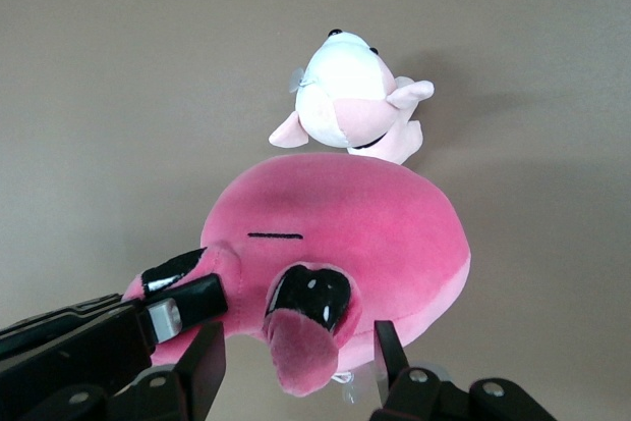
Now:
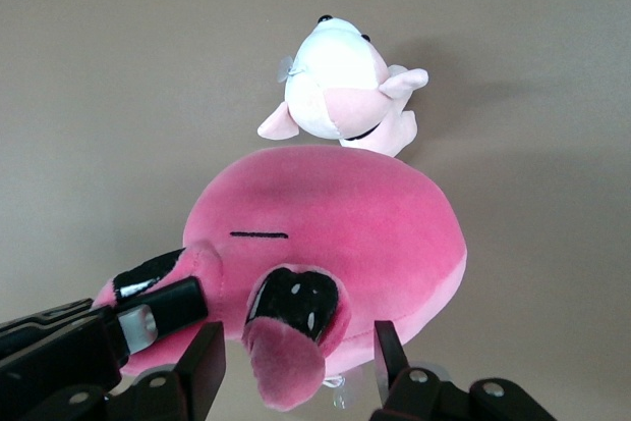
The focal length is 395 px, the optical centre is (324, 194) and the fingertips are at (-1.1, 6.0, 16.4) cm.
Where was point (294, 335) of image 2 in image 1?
[311, 325]
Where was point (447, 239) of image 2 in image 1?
[452, 242]
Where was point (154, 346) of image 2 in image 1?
[179, 336]
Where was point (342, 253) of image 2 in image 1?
[353, 253]
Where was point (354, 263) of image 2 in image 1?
[365, 262]
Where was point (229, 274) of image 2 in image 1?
[247, 272]
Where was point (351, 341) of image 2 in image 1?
[361, 337]
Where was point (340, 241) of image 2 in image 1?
[351, 242]
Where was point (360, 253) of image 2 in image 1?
[370, 253]
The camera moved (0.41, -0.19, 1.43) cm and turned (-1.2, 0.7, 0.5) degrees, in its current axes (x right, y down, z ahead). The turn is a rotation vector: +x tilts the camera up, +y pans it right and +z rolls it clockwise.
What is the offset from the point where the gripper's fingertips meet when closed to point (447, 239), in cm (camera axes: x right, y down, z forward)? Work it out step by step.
Same point in image 1: (452, 242)
Lens distortion: small
Corrected for the turn = (452, 242) rotated by (1.2, -0.7, -0.5) degrees = (447, 232)
Shift in y = 232 - 239 = -7 px, too small to triangulate
Estimated depth ≈ 21.6 cm
Right of the camera = (x - centre x) × depth / focal length = (447 - 324) × 21.6 / 395 = 6.7 cm
Down from the camera = (y - centre y) × depth / focal length = (239 - 194) × 21.6 / 395 = 2.5 cm
Offset = (right, down, depth) - fingertips = (6.7, 2.5, 21.6) - (-1.1, 6.0, 16.4) = (7.8, -3.5, 5.2) cm
Between the fingers? no
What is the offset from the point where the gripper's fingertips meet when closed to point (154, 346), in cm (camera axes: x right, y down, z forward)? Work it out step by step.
Same point in image 1: (179, 336)
Lens distortion: small
Corrected for the turn = (179, 336) rotated by (1.2, -0.7, -0.5) degrees = (176, 329)
Shift in x = 176 - 154 = 22 px
Pixels from centre = 176 - 324 = -148 px
Depth = (focal length × move right - pixels from centre × move ahead) / shift = (395 × 0.41 - (-148) × 1.43) / 22 = (161.95 - (-211.64)) / 22 = 373.59 / 22 = 17.0 cm
Right of the camera = (x - centre x) × depth / focal length = (154 - 324) × 17.0 / 395 = -7.3 cm
Down from the camera = (y - centre y) × depth / focal length = (346 - 194) × 17.0 / 395 = 6.5 cm
Offset = (right, down, depth) - fingertips = (-7.3, 6.5, 17.0) - (-1.1, 6.0, 16.4) = (-6.2, 0.5, 0.6) cm
Between the fingers? no
